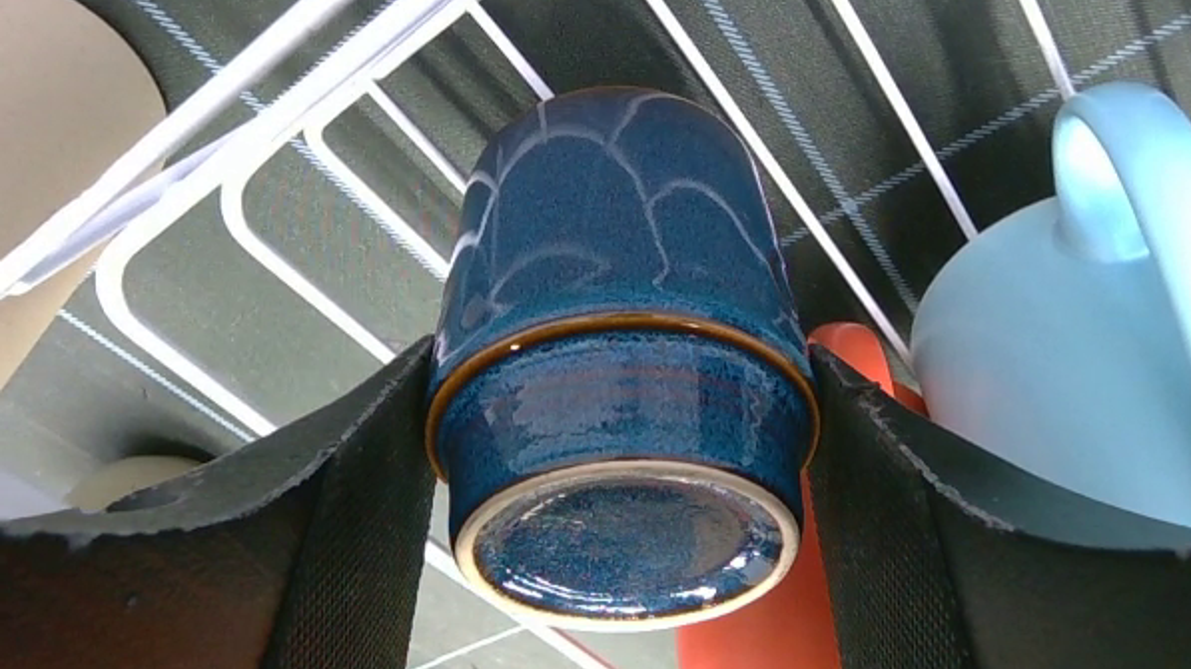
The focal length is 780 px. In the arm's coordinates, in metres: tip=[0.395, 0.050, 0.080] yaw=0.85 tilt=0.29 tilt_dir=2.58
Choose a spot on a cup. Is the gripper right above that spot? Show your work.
Cup: pixel (623, 418)
Going straight down, the gripper lands at: (626, 363)
Error right in the image ≈ 0.002 m
Error up in the image ≈ 0.025 m, after correcting for the viewing angle (in raw pixels, the point is below the landing spot)
Image right, in the arm's axes = (cos(yaw), sin(yaw)) = (cos(0.85), sin(0.85)) = (0.660, 0.751)
Image up, in the arm's axes = (-sin(yaw), cos(yaw)) = (-0.751, 0.660)
Move = error right · image right + error up · image up = 0.002 · (0.660, 0.751) + 0.025 · (-0.751, 0.660) = (-0.017, 0.018) m
Target = tip + move = (0.395, 0.050) + (-0.017, 0.018) = (0.378, 0.068) m
Length of the move = √((-0.017)² + 0.018²) = 0.025 m
Lined up (within 0.02 m)? 0.025 ≥ 0.02, so no
